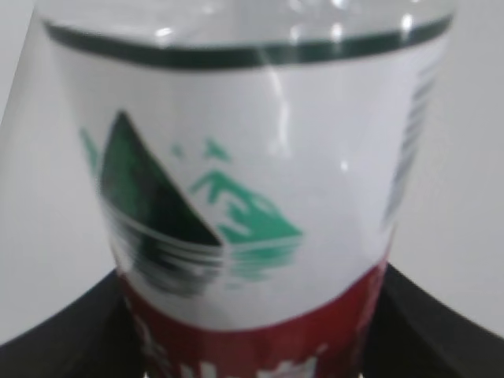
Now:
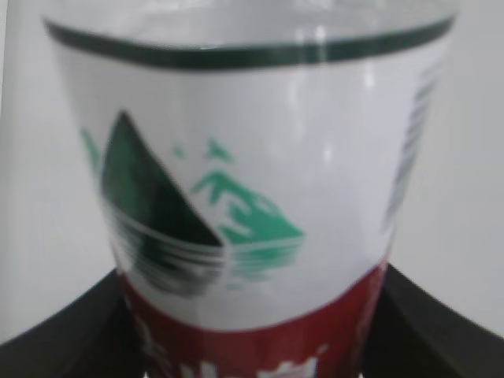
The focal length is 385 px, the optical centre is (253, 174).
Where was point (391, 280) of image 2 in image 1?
on the gripper
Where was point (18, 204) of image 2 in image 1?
[19, 129]
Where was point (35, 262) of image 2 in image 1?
[23, 192]
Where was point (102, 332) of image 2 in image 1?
on the gripper
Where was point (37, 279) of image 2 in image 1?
[21, 209]
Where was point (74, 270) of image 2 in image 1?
[61, 210]
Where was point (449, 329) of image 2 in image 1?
on the gripper
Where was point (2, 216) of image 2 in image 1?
[0, 137]
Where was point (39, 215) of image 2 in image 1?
[38, 145]
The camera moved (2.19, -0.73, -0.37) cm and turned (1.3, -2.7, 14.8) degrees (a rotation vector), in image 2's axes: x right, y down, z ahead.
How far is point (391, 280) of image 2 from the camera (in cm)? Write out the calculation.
In image 1: it moves with the camera, so can't triangulate
Depth ≈ 9.3 cm
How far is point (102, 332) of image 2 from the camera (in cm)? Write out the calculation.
In image 1: it moves with the camera, so can't triangulate
Depth ≈ 7.4 cm
